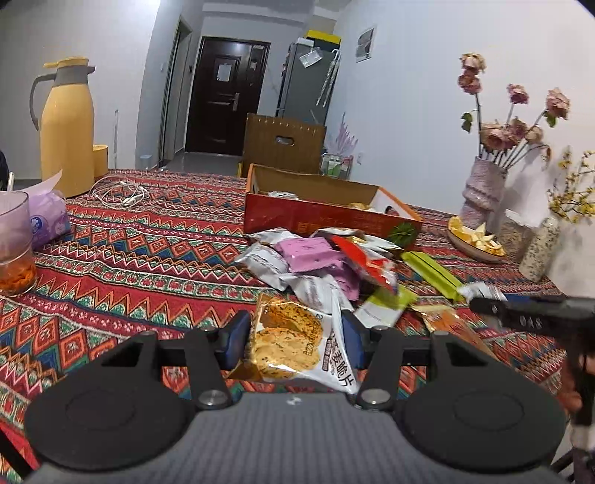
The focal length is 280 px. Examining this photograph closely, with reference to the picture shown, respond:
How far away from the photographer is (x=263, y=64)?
397.9 cm

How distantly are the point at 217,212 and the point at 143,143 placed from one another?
273.8cm

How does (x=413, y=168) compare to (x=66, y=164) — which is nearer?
(x=66, y=164)

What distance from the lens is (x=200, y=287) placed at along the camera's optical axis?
31.2 cm

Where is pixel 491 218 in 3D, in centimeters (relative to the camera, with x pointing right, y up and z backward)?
(68.4, 10.5, -79.3)

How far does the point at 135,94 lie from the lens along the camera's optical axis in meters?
2.065

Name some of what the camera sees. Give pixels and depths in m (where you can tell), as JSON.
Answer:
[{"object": "yellow jug", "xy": [67, 127]}, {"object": "table", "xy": [156, 257], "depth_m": 0.343}]

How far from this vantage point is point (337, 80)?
8.642ft

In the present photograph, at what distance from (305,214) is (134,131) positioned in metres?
2.657

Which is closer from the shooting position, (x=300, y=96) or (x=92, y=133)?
(x=92, y=133)

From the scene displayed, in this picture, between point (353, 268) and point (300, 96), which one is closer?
point (353, 268)

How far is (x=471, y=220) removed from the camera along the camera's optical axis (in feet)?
2.488

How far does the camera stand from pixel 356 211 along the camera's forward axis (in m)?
0.459

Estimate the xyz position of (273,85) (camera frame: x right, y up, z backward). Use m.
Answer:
(-0.387, 2.801, -4.202)

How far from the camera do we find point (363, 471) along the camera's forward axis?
3.6 centimetres

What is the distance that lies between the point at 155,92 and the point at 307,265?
3213 millimetres

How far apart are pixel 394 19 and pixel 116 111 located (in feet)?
8.588

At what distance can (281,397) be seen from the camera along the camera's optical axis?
60 mm
